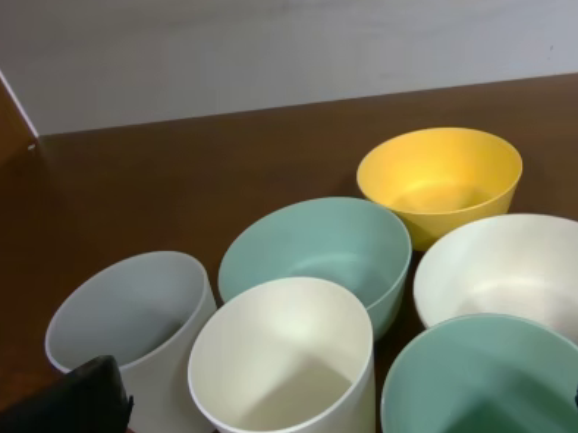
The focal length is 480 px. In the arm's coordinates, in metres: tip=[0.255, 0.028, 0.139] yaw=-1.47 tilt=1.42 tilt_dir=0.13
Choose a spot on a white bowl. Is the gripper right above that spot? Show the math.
White bowl: pixel (524, 266)
Spot straight below the gripper: below the image
Gap right in the image ≈ 0.084 m
Gap up in the image ≈ 0.165 m
Image right, in the arm's axes = (cos(yaw), sin(yaw)) = (cos(-1.47), sin(-1.47)) = (0.101, -0.995)
Image up, in the arm's axes = (-sin(yaw), cos(yaw)) = (0.995, 0.101)
Move = gap right * image right + gap up * image up = 0.084 * (0.101, -0.995) + 0.165 * (0.995, 0.101) = (0.173, -0.067) m
Target = tip + move = (0.255, 0.028) + (0.173, -0.067) = (0.428, -0.039) m
Distance to move = sqrt(0.173^2 + (-0.067)^2) = 0.186 m
Lined up (within 0.02 m)? 0.186 >= 0.02, so no
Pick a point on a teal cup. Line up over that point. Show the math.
Teal cup: pixel (335, 238)
Spot straight below the gripper: below the image
Gap right in the image ≈ -0.038 m
Gap up in the image ≈ 0.213 m
Image right, in the arm's axes = (cos(yaw), sin(yaw)) = (cos(-1.47), sin(-1.47)) = (0.101, -0.995)
Image up, in the arm's axes = (-sin(yaw), cos(yaw)) = (0.995, 0.101)
Move = gap right * image right + gap up * image up = -0.038 * (0.101, -0.995) + 0.213 * (0.995, 0.101) = (0.208, 0.059) m
Target = tip + move = (0.255, 0.028) + (0.208, 0.059) = (0.463, 0.087) m
Distance to move = sqrt(0.208^2 + 0.059^2) = 0.216 m
Lined up already (within 0.02 m)? 0.216 >= 0.02, so no
